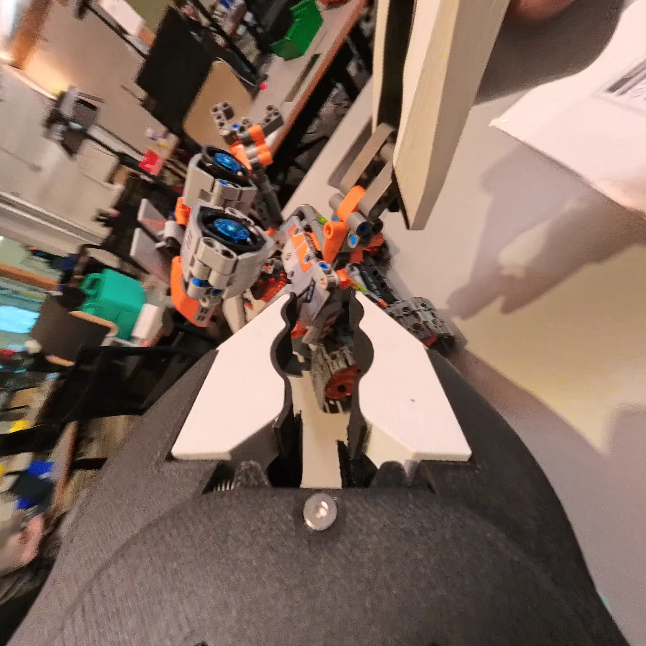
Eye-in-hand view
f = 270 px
Operator: Hey, which is nearer the camera, the spot at (277,15) or the spot at (336,35)? Answer in JSON.
Robot: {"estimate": "spot at (336,35)"}
Operator: How far back from the lens is the spot at (135,216)? Report lengths in m. Answer in JSON.
Robot: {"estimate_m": 2.14}
Operator: quick q: the spot at (130,479) farther from cam than the spot at (9,90)? Answer in JSON.
Robot: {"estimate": false}
Operator: the spot at (476,200) further than 0.35 metres from cam
Answer in JSON.
Robot: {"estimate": false}
